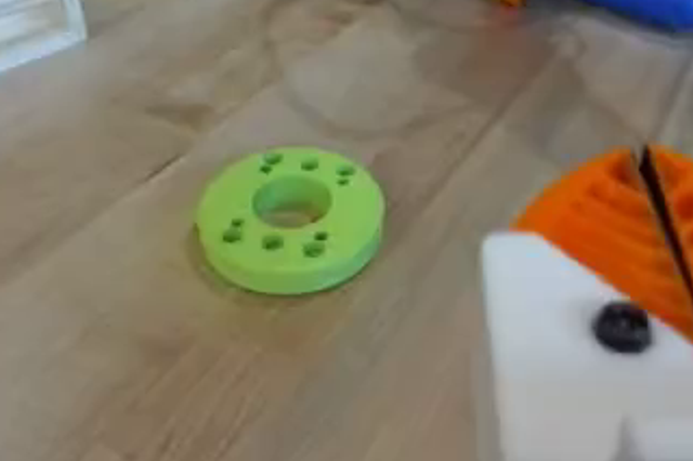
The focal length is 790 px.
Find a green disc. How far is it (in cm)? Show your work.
Position in the image: (291, 211)
Endpoints: (198, 220), (382, 220)
Size in the image = 382 - 198 = 184 px
Real size ~ 8.5 cm
Distance from the camera = focal length * real size / size in the image = 790 * 8.5 / 184 = 36.5 cm
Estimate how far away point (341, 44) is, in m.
0.536
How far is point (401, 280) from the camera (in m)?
0.372
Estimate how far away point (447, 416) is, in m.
0.318
